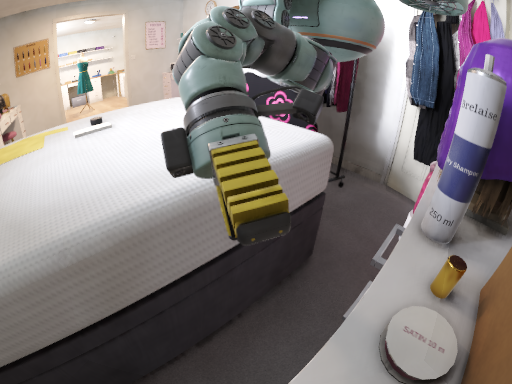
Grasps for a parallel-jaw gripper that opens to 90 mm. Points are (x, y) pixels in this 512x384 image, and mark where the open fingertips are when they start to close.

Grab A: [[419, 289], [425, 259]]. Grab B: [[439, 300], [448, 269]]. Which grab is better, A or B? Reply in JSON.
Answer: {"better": "B", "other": "slips"}

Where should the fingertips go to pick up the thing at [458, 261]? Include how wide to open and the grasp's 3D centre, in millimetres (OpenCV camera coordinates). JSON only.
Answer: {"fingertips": [[428, 271], [459, 295]], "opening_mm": 46, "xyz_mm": [195, 95, 195]}

